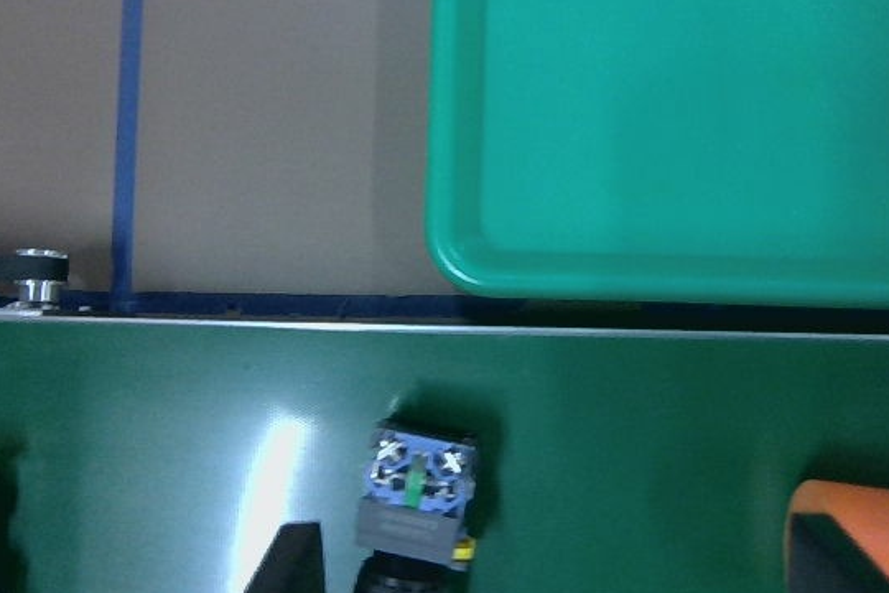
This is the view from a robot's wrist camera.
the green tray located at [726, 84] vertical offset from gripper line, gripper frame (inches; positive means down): -4.5
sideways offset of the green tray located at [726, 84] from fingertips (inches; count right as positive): +3.5
